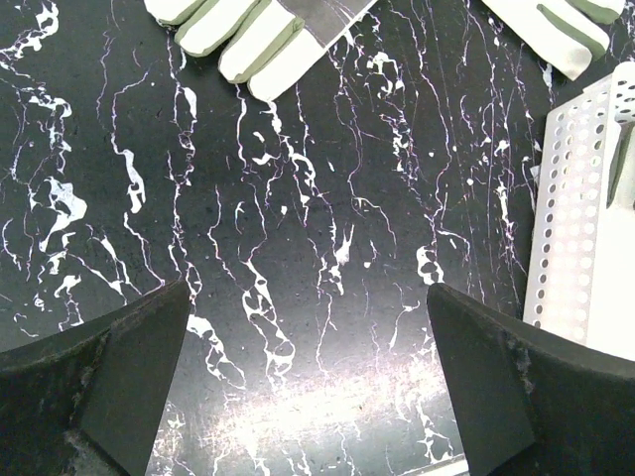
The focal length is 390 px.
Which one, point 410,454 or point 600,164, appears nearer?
point 600,164

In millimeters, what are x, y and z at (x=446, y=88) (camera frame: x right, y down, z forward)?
(137, -152, 385)

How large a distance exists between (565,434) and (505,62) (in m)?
0.430

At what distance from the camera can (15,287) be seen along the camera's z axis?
295 millimetres

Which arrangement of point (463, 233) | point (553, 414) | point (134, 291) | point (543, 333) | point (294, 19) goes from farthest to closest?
point (463, 233)
point (294, 19)
point (134, 291)
point (543, 333)
point (553, 414)

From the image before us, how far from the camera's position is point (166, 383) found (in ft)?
0.414

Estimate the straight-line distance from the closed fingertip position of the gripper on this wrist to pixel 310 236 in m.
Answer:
0.199

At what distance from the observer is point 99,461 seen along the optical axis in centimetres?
8.8

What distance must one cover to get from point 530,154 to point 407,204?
0.152m

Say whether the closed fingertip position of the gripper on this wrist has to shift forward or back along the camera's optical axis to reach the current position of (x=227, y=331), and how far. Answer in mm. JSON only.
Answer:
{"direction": "forward", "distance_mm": 178}

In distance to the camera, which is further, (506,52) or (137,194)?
(506,52)

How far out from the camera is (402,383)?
359 millimetres

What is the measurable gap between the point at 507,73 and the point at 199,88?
12.26 inches

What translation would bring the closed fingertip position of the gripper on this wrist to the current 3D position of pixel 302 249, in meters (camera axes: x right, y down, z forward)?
(-0.006, -0.012, 0.196)

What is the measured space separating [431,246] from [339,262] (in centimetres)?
9.2

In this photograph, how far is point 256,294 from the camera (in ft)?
1.098

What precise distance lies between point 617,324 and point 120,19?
0.546m

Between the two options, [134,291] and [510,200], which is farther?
[510,200]

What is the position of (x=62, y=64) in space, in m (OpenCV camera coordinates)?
(-0.200, -0.143, 0.311)

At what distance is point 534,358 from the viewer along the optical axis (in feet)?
0.259

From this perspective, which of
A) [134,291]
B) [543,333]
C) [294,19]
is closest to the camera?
[543,333]

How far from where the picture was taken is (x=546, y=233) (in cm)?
37.8

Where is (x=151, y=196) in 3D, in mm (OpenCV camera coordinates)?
(-131, -37, 320)

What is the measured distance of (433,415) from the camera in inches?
14.34

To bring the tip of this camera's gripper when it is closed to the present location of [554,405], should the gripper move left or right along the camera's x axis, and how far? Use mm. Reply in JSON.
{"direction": "right", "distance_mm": 47}

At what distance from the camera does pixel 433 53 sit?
0.384 metres

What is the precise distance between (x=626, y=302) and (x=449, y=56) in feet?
1.012
